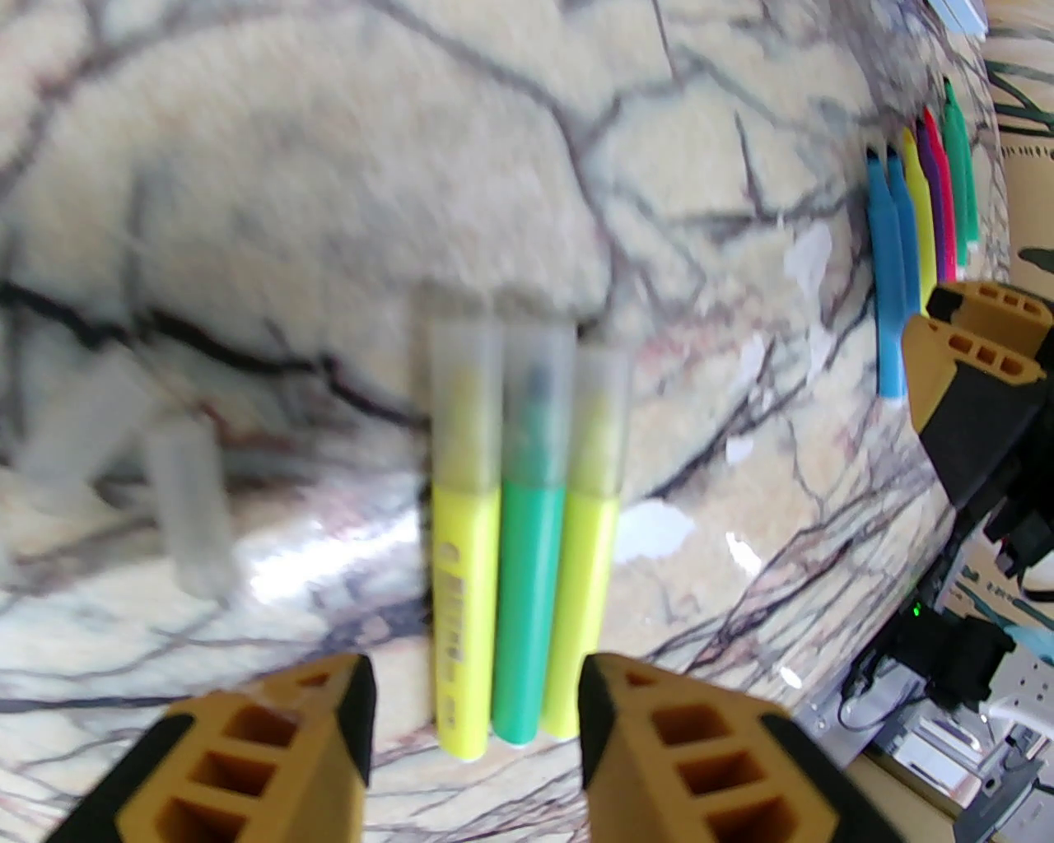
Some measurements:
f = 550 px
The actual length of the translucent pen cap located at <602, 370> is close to 4 cm.
